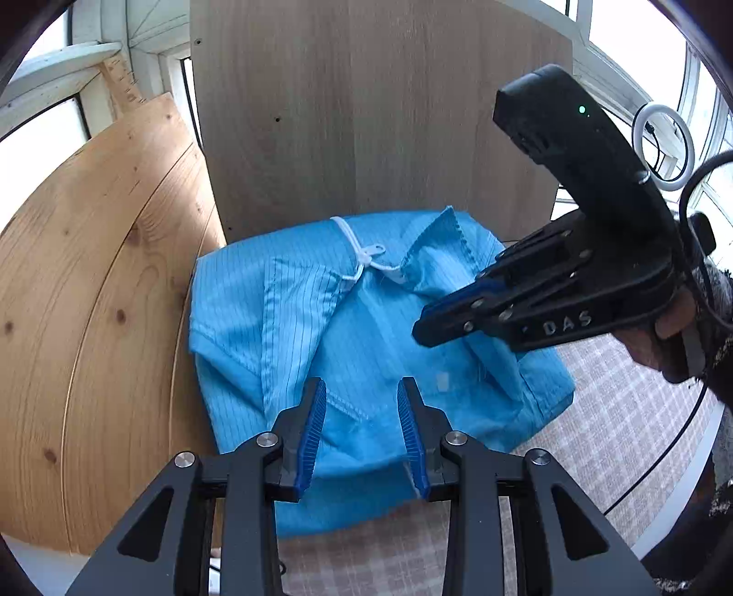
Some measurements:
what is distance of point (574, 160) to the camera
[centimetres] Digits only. 7.0
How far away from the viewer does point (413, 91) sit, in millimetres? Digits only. 248
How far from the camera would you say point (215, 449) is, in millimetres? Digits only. 199
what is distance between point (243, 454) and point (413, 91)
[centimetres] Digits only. 35.4
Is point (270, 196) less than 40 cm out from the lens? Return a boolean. True
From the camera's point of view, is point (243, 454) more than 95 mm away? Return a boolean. False
